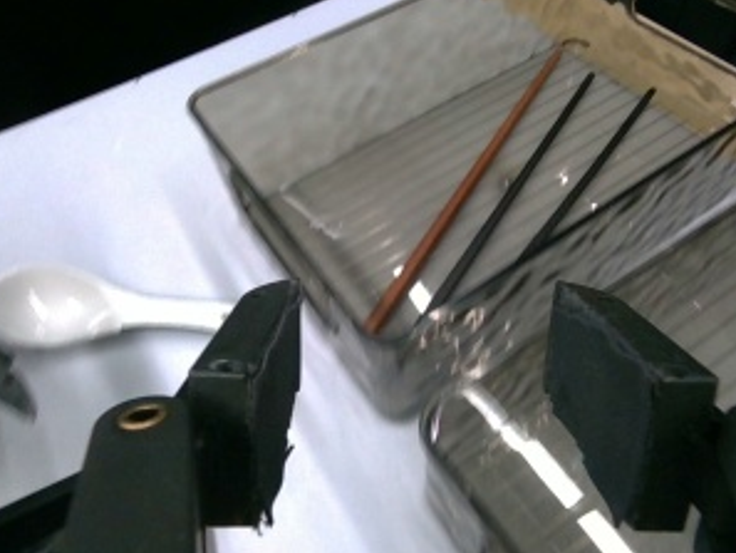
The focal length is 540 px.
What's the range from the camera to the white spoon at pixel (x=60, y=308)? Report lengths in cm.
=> It's roughly 26.0cm from the lens.
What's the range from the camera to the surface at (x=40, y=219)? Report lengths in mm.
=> The surface at (x=40, y=219) sits about 310mm away.
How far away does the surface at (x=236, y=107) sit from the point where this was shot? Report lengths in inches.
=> Estimated at 10.1in.
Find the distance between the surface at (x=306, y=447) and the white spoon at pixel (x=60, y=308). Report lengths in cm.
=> Around 13.9cm, point to point.
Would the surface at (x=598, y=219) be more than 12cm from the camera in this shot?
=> yep
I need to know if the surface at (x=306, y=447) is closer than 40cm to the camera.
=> yep
